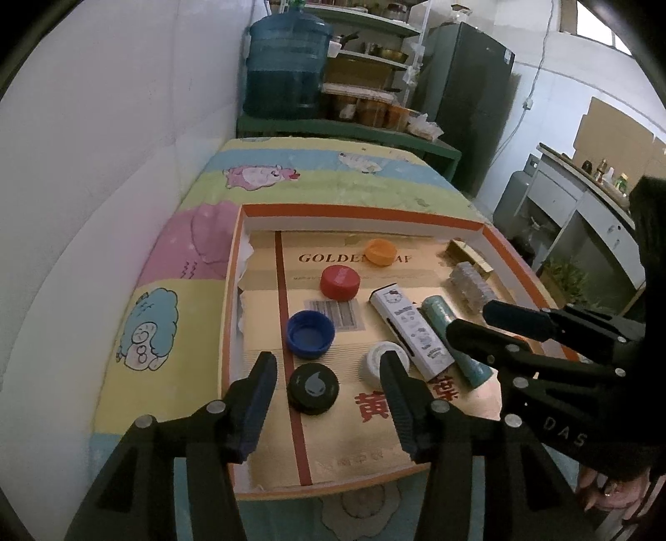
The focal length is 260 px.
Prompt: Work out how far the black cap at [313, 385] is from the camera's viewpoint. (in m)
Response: 0.136 meters.

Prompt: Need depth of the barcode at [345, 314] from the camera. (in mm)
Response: 185 millimeters.

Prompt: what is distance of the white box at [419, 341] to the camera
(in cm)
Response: 16.7 centimeters.

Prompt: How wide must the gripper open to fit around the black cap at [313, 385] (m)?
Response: 0.029 meters.

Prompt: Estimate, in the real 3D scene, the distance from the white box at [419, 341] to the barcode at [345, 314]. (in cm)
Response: 5.7 centimeters.

